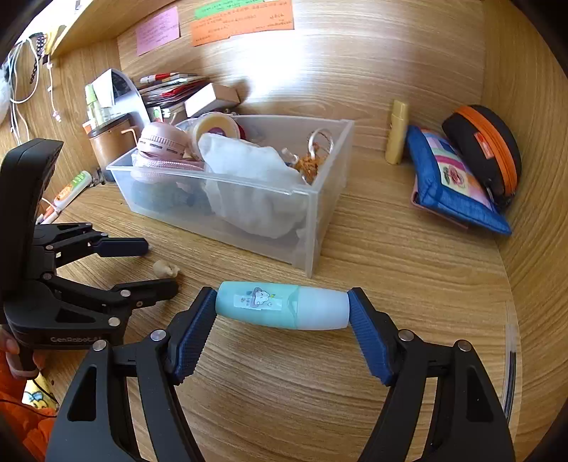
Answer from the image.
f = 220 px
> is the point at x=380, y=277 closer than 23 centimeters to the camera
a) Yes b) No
a
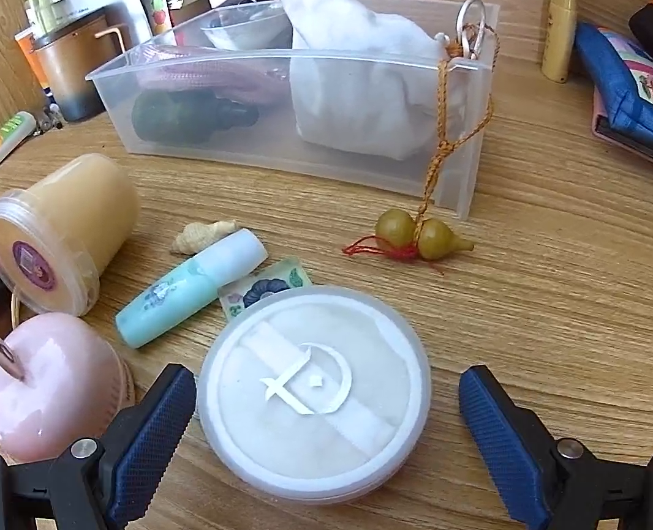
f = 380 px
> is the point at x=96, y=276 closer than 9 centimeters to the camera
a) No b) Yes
a
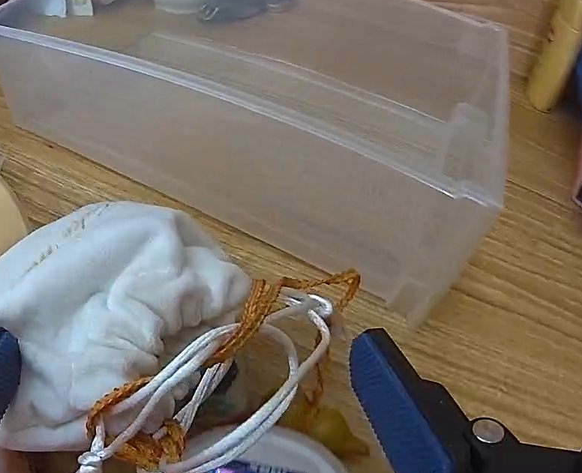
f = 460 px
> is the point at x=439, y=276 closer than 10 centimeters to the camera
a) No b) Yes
a
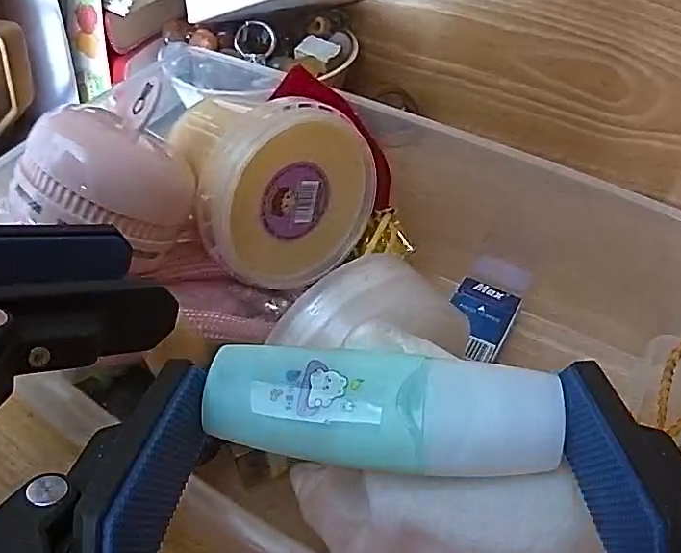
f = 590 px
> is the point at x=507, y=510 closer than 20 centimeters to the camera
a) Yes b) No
a
